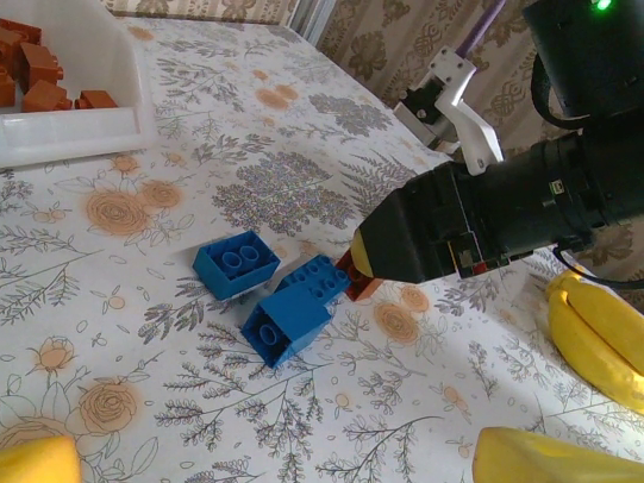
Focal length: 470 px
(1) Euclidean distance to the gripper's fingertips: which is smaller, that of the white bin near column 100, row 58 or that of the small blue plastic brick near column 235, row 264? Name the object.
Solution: The small blue plastic brick.
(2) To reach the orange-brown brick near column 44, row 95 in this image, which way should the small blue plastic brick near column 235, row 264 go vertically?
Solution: Up.
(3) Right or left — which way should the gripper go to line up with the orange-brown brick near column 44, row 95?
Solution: Left.
